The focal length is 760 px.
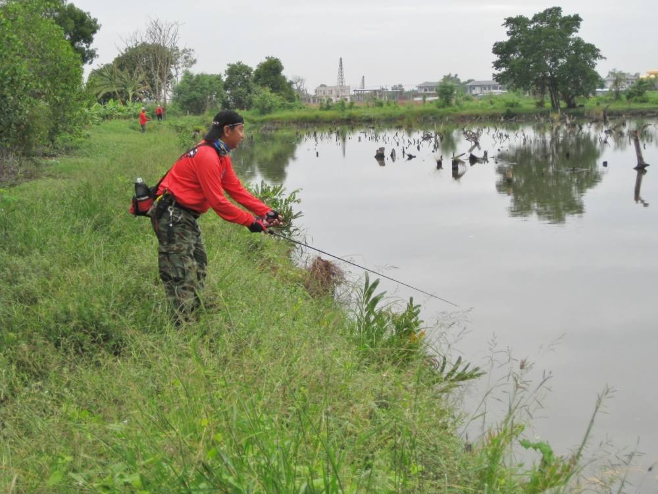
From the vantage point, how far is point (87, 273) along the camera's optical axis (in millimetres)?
5836

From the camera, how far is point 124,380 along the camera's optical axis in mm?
4094

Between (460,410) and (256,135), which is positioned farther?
(256,135)

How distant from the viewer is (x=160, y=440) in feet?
10.2

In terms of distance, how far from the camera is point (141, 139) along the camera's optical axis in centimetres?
2378

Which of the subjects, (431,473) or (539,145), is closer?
(431,473)

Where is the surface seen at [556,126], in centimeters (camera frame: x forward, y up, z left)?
(4222, 668, -1257)

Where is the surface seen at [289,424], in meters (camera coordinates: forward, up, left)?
(3.54, -0.82, 0.18)

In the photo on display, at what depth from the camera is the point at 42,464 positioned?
3.25m

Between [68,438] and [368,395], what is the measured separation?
151cm

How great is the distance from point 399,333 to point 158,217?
88.0 inches

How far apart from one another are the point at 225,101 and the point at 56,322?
56.8 meters

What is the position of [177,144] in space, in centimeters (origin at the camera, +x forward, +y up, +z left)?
(2434, 326, 481)

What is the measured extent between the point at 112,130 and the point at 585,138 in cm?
2128

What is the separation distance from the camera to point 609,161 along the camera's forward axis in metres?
26.0

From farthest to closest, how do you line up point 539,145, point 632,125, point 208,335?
point 632,125 → point 539,145 → point 208,335

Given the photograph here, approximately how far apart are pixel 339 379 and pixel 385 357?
53.8 inches

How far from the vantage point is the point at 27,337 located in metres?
5.09

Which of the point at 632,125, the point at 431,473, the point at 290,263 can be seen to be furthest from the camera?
the point at 632,125

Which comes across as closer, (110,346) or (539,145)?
(110,346)

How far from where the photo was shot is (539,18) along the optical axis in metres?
53.3

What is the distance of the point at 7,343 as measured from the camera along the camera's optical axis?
5.02m

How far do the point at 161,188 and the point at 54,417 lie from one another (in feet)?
6.92
